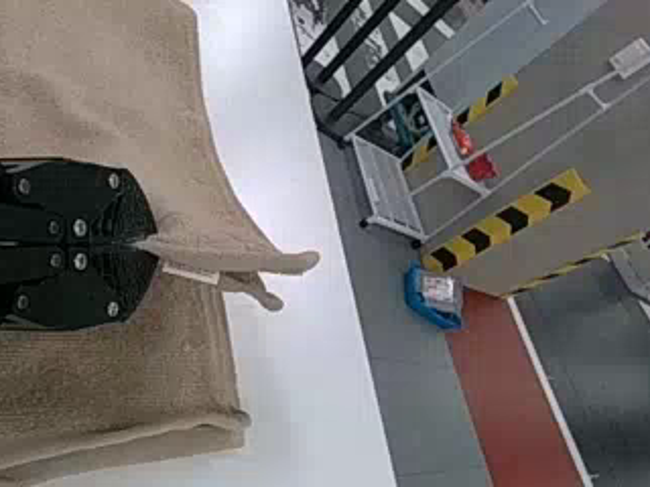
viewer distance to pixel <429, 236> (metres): 2.26
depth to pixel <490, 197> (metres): 2.09
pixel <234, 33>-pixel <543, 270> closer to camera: pixel <234, 33>
